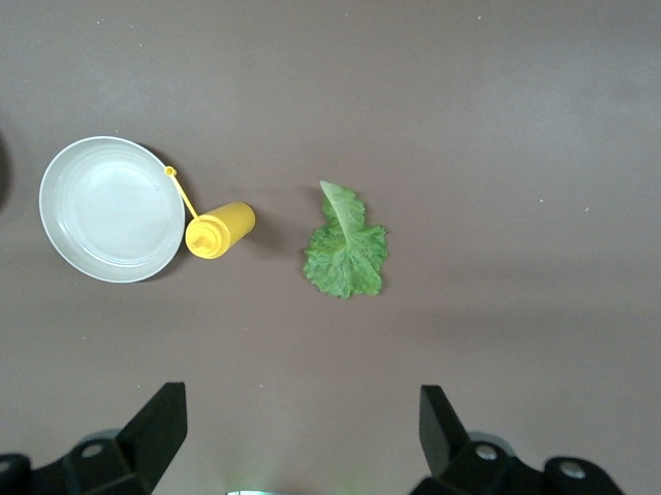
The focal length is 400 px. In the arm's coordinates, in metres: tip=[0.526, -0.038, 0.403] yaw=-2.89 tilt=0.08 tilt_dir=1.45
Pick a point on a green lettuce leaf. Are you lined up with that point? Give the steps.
Green lettuce leaf: pixel (345, 249)
Where the gripper would land: (330, 239)
Error right in the picture ≈ 0.021 m
Error up in the picture ≈ -0.012 m
Picture right, in the arm's axes = (cos(yaw), sin(yaw)) = (cos(-2.89), sin(-2.89)) = (-0.969, -0.249)
Picture up, in the arm's axes = (-sin(yaw), cos(yaw)) = (0.249, -0.969)
Move = error right · picture right + error up · picture up = 0.021 · (-0.969, -0.249) + (-0.012) · (0.249, -0.969) = (-0.023, 0.006) m
New position = tip + move = (0.526, -0.038) + (-0.023, 0.006) = (0.503, -0.032) m
Distance to move = √((-0.023)² + 0.006²) = 0.024 m
Lined up (within 0.02 m)? 0.024 ≥ 0.02, so no
